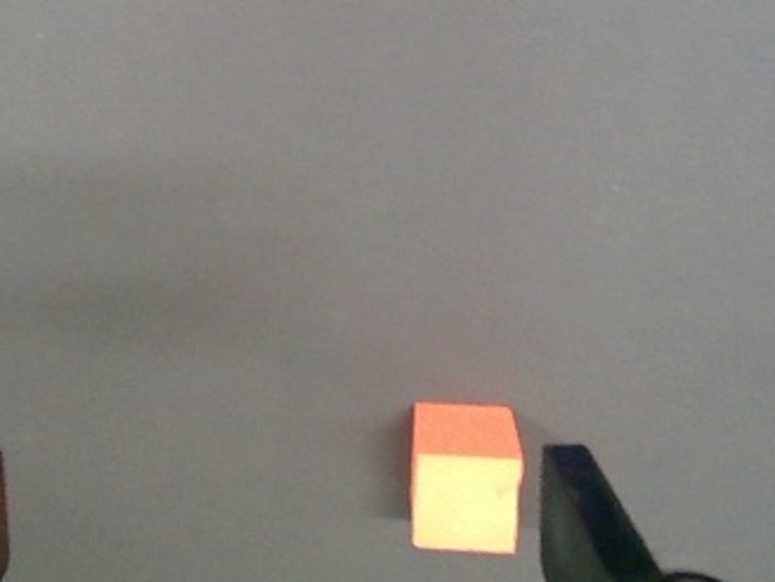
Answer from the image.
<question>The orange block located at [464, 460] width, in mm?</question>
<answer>The orange block located at [464, 460]: about 63 millimetres.</answer>
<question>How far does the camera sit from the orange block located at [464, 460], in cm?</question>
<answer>It's about 52.7 centimetres away.</answer>
